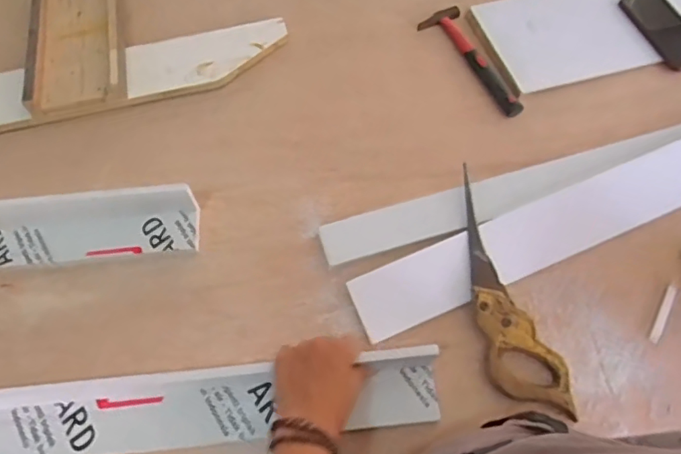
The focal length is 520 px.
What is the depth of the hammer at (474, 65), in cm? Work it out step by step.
Edges: (429, 16), (523, 109)
Physical span parallel to the image plane ≈ 21.5 cm
Span in the image = √((523 − 429)² + (109 − 16)²) = 132 px
Depth = focal length × physical span / span in the image = 520 × 21.5 / 132 = 84.7 cm
